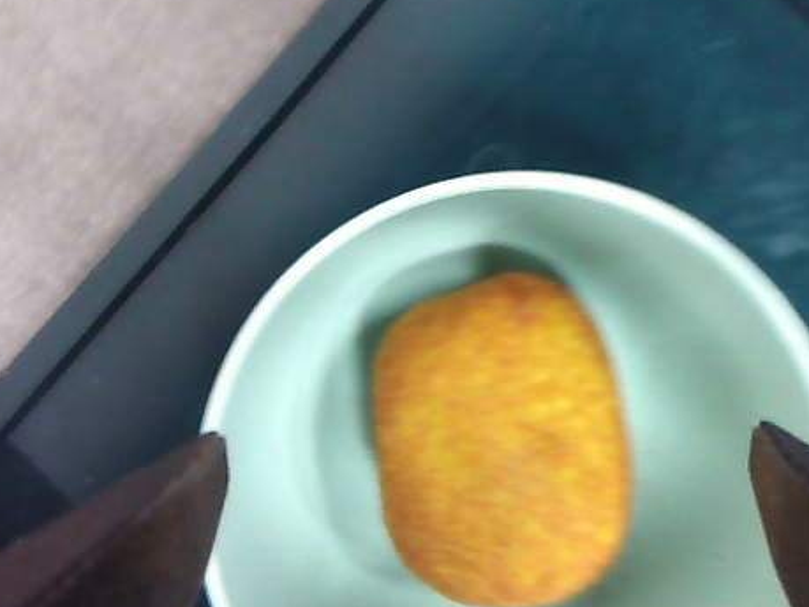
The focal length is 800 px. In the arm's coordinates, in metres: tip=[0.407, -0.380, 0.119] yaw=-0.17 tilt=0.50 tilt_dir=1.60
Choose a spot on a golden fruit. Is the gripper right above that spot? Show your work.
Golden fruit: at (501, 442)
Where the gripper would land: (518, 429)
Error right in the image ≈ -0.004 m
Error up in the image ≈ -0.003 m
Image right, in the arm's axes = (cos(yaw), sin(yaw)) = (cos(-0.17), sin(-0.17)) = (0.986, -0.169)
Image up, in the arm's axes = (-sin(yaw), cos(yaw)) = (0.169, 0.986)
Move = error right × image right + error up × image up = -0.004 × (0.986, -0.169) + (-0.003) × (0.169, 0.986) = (-0.004, -0.002) m
Goal = tip + move = (0.407, -0.380) + (-0.004, -0.002) = (0.403, -0.382) m
Distance to move = √((-0.004)² + (-0.002)²) = 0.004 m
Lined up (within 0.02 m)? 0.004 < 0.02, so yes
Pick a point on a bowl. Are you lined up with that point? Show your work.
Bowl: at (709, 362)
Where the gripper would land: (518, 429)
Error right in the image ≈ 0.041 m
Error up in the image ≈ 0.012 m
Image right, in the arm's axes = (cos(yaw), sin(yaw)) = (cos(-0.17), sin(-0.17)) = (0.986, -0.169)
Image up, in the arm's axes = (-sin(yaw), cos(yaw)) = (0.169, 0.986)
Move = error right × image right + error up × image up = 0.041 × (0.986, -0.169) + 0.012 × (0.169, 0.986) = (0.042, 0.005) m
Goal = tip + move = (0.407, -0.380) + (0.042, 0.005) = (0.449, -0.375) m
Distance to move = √(0.042² + 0.005²) = 0.042 m
Lined up (within 0.02 m)? 0.042 ≥ 0.02, so no
